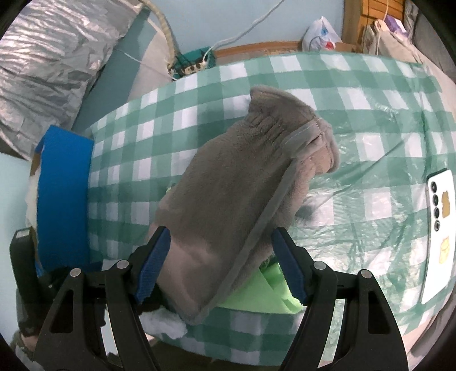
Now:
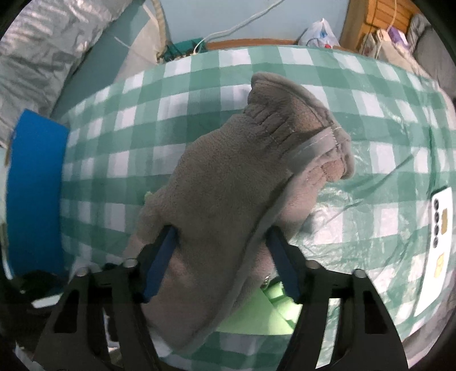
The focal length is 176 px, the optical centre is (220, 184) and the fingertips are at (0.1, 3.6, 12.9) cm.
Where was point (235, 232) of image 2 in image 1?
[236, 218]
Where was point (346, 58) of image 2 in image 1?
[332, 59]
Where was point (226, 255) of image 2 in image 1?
[228, 239]
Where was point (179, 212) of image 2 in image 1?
[191, 201]
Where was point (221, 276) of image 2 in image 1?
[223, 258]
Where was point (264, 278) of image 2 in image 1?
[263, 259]
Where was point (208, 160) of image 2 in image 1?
[215, 157]
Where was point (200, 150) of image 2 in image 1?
[209, 150]
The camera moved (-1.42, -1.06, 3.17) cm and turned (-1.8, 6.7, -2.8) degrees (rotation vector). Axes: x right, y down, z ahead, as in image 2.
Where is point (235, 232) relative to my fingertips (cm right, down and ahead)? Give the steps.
Match in image 1: (236, 218)
Lens distortion: small
Corrected for the turn = (236, 218) rotated by (1.8, -6.7, 2.8) degrees = (214, 212)
Shift in x = 214 - 235 = -21 px
Pixels from centre = 214 - 220 = -6 px
Depth = (focal length * move right - pixels from centre * move ahead) / shift = (176 * (-1.42) - (-6) * 3.17) / (-21) = (-249.92 - (-19.02)) / (-21) = -230.9 / (-21) = 11.0 cm
Right of the camera = (x - centre x) * depth / focal length = (235 - 220) * 11.0 / 176 = 0.9 cm
Down from the camera = (y - centre y) * depth / focal length = (232 - 184) * 11.0 / 176 = 3.0 cm
From the fingertips = (right, down, depth) - fingertips = (0.9, 3.0, 11.0) - (0.1, 3.6, 12.9) = (0.8, -0.6, -1.9) cm
Between the fingers? maybe
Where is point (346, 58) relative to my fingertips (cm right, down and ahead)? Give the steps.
Match in image 1: (332, 59)
Lens distortion: too large to triangulate
Depth by eye ≈ 12.3 cm
Right of the camera ≈ 14.5 cm
Down from the camera ≈ -14.5 cm
From the fingertips = (right, down, depth) - fingertips = (14.5, -14.5, 12.3) - (0.1, 3.6, 12.9) = (14.4, -18.1, -0.6) cm
Between the fingers? no
